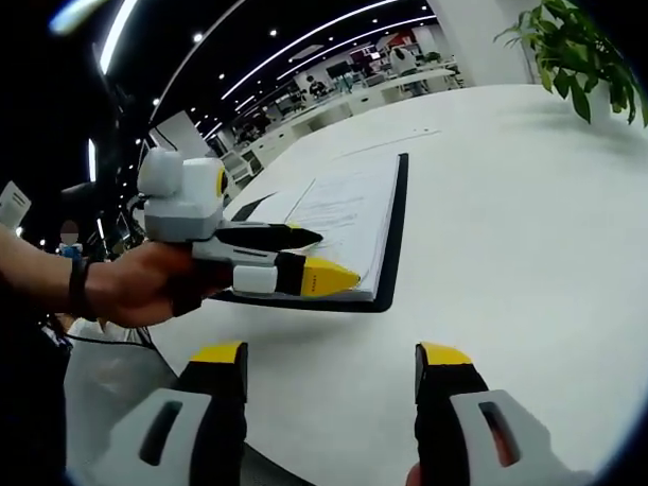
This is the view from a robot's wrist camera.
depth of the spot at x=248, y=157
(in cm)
around 311 centimetres
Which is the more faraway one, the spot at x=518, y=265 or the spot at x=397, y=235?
the spot at x=397, y=235
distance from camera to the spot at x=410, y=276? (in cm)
around 19 centimetres
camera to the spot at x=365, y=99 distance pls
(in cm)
around 197 centimetres
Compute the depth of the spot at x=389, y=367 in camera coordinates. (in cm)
around 14 centimetres
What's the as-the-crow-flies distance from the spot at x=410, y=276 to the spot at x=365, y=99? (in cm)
around 237 centimetres
